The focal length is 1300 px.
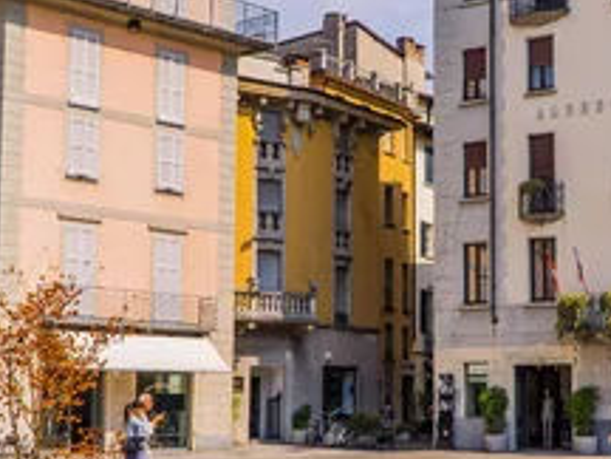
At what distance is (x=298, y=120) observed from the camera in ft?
150

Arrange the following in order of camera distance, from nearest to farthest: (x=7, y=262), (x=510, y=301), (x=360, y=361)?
1. (x=7, y=262)
2. (x=510, y=301)
3. (x=360, y=361)

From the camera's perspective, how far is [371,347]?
49089 millimetres

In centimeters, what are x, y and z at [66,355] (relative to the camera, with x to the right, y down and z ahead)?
(-160, 84, 880)

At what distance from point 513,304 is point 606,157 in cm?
531

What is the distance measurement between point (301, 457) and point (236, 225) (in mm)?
9948

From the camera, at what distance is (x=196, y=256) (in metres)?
39.1

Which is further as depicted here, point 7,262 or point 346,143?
point 346,143

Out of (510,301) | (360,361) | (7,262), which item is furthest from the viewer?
(360,361)

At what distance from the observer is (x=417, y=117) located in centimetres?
5346

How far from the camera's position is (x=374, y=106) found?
168 feet

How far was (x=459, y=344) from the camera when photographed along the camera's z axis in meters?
41.1

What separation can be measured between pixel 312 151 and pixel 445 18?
728cm

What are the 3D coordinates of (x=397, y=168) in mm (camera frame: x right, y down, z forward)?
(3683, -2422, 51963)

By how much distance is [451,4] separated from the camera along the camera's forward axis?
139ft

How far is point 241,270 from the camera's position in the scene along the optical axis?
4413cm

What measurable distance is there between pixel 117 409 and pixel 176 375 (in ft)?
7.31

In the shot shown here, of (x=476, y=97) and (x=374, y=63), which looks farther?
(x=374, y=63)

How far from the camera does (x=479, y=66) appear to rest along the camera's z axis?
41.7 meters

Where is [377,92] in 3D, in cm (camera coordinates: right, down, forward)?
(293, -553, 5261)

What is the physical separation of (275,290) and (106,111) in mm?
10617

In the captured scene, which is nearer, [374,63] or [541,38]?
[541,38]

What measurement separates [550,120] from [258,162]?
10.7m
